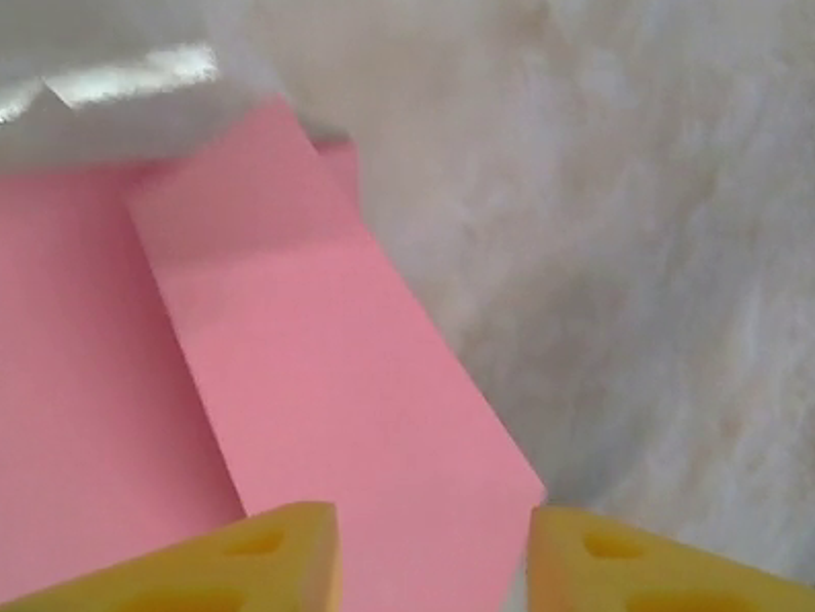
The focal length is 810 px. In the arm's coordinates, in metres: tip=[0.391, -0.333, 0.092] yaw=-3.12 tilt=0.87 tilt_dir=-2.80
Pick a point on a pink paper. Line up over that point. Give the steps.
Pink paper: at (33, 440)
Going straight down, the gripper lands at: (124, 384)
Offset right in the image ≈ -0.016 m
Offset up in the image ≈ -0.006 m
Image right, in the arm's axes = (cos(yaw), sin(yaw)) = (cos(-3.12), sin(-3.12)) = (-1.000, -0.022)
Image up, in the arm's axes = (-sin(yaw), cos(yaw)) = (0.022, -1.000)
Move = offset right · image right + offset up · image up = -0.016 · (-1.000, -0.022) + (-0.006) · (0.022, -1.000) = (0.016, 0.006) m
Goal = tip + move = (0.391, -0.333) + (0.016, 0.006) = (0.407, -0.327) m
Distance to move = √(0.016² + 0.006²) = 0.017 m
Lined up to begin with (within 0.02 m)? 0.017 < 0.02, so yes
